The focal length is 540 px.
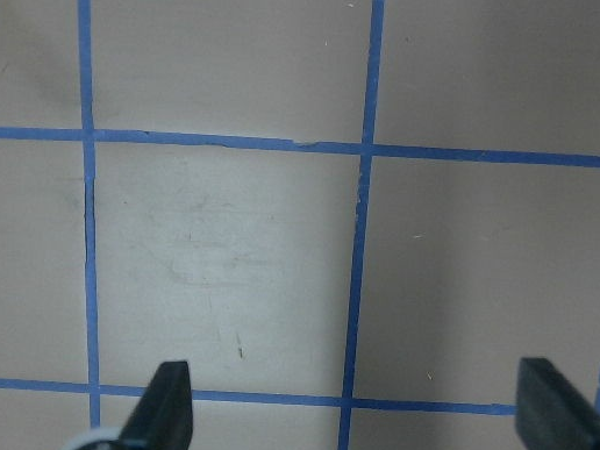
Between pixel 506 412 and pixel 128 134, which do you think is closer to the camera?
pixel 128 134

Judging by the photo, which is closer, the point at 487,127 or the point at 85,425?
the point at 487,127

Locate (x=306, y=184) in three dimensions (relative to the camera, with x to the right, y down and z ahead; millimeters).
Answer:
(6, -35, 475)

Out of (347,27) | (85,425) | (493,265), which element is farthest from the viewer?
(85,425)

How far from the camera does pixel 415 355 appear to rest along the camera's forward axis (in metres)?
0.501

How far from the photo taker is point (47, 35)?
18.09 inches

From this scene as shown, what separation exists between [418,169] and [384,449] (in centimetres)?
27.1

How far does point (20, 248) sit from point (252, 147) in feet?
0.752

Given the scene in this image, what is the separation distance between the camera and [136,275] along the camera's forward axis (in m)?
0.495

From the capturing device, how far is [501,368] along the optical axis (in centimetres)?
50.1

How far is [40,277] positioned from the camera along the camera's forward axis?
19.61 inches

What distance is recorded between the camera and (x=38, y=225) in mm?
489

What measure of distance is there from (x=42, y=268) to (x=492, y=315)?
1.349 ft

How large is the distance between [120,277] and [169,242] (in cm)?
5.6

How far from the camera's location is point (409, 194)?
474mm

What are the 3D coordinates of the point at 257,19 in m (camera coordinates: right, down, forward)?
(-0.035, -0.169, 0.452)

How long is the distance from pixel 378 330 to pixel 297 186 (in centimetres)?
15.3

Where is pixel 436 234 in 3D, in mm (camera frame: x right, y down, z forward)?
(121, 8, 480)

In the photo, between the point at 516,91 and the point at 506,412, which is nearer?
the point at 516,91

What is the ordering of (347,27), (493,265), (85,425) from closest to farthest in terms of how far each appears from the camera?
(347,27) → (493,265) → (85,425)

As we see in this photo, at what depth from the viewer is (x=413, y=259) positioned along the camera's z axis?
0.485 m

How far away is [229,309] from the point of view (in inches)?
19.62

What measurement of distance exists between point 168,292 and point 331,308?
0.150 metres
